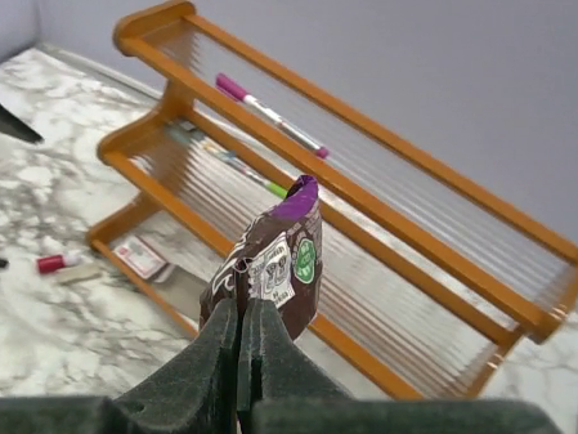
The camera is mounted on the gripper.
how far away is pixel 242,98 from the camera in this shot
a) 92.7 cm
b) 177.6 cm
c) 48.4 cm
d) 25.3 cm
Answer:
c
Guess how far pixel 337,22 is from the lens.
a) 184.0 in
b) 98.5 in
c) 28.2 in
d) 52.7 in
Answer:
c
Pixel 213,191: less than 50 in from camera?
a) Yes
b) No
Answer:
a
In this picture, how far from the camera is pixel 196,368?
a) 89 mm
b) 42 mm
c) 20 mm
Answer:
a
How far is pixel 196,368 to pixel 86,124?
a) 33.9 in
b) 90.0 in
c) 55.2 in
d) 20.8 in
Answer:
a
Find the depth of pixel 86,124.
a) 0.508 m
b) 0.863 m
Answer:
b
